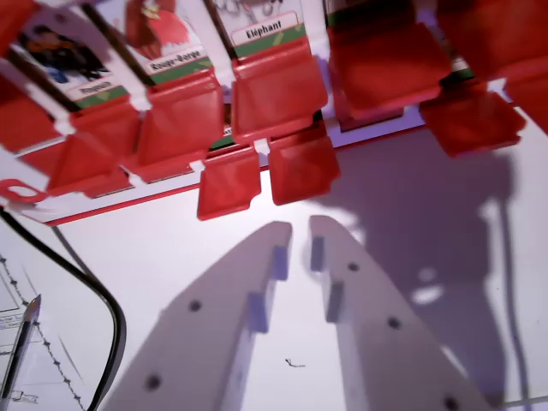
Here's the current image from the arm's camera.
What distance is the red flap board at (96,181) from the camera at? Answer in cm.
8.8cm
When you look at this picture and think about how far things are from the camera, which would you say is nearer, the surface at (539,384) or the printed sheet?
the surface at (539,384)
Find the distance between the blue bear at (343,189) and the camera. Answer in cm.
not in frame
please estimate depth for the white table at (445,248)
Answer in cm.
15.1cm
